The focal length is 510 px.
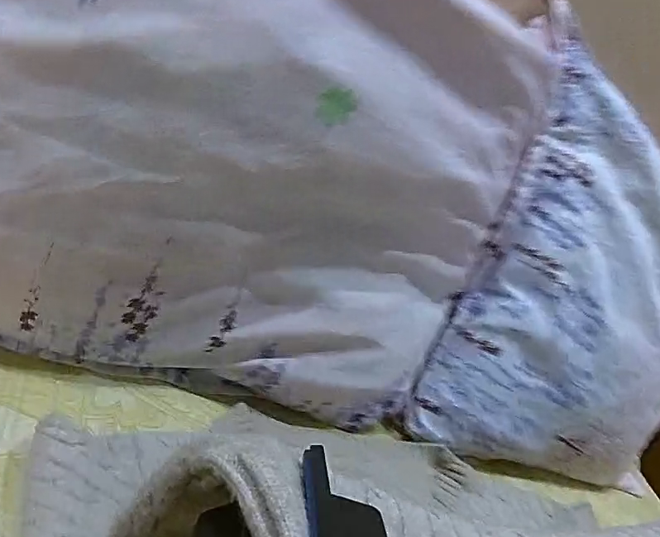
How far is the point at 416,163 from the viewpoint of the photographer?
30.6cm

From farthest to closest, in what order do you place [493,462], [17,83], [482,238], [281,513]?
[493,462]
[482,238]
[17,83]
[281,513]

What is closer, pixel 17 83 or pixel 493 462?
pixel 17 83

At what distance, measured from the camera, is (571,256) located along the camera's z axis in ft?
1.336

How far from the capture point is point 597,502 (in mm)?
509

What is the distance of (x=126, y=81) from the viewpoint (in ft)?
0.707

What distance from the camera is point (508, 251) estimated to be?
0.412 metres

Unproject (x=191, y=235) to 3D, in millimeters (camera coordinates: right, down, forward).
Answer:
(-74, -19, 267)

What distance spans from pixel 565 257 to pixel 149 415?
34.8cm

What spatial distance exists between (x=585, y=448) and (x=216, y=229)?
43.2 cm

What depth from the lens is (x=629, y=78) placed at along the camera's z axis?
467 mm

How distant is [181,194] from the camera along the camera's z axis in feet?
0.822

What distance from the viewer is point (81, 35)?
0.656 ft

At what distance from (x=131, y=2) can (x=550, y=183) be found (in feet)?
1.142

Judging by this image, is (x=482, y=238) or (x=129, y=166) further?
(x=482, y=238)

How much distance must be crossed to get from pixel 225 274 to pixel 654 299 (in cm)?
42.4

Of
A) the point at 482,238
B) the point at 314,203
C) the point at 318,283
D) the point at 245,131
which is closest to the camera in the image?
the point at 245,131

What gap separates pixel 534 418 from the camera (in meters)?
0.422

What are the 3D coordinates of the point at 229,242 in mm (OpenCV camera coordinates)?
(-56, -15, 282)

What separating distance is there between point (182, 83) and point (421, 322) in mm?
247

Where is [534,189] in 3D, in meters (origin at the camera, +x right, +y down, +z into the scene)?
(0.173, -0.070, 0.406)

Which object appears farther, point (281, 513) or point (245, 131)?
point (245, 131)

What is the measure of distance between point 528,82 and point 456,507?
1.076 feet
